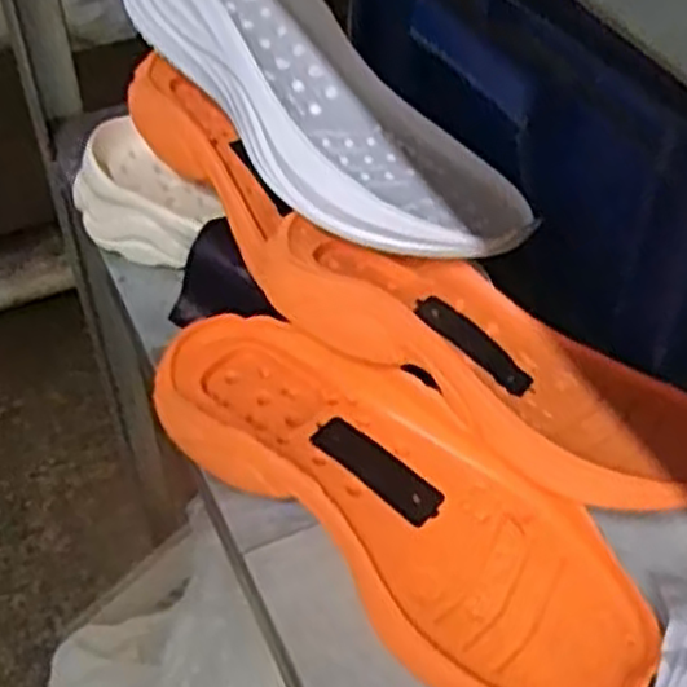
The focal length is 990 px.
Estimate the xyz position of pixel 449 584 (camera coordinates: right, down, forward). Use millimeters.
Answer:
(48, 108, 439)

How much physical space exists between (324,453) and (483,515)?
81 mm

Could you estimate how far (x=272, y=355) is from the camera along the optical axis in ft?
1.703

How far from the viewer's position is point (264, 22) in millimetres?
579

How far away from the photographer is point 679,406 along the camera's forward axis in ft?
1.614

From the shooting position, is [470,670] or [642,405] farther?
[642,405]

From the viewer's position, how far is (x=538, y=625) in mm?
426

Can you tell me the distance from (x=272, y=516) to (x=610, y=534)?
0.535 ft

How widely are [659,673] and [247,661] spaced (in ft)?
1.976

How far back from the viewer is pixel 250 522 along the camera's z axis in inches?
18.72

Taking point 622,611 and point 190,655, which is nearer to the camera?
point 622,611

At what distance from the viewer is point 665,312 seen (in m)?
0.488

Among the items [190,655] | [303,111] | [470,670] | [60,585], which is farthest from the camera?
[60,585]

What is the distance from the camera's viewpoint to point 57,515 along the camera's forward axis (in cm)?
166.8

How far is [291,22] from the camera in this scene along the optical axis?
0.589 metres

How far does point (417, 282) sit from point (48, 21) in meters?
0.390

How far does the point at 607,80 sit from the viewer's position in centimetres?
45.2

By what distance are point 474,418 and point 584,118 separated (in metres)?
0.153

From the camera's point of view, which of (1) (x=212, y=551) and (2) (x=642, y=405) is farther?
(1) (x=212, y=551)

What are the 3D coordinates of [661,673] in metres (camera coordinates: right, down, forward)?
(0.125, 0.129, 0.382)

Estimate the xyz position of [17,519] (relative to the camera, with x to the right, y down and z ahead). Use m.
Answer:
(-0.559, 0.302, 1.695)

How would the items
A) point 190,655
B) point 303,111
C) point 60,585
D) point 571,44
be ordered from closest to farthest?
point 571,44
point 303,111
point 190,655
point 60,585
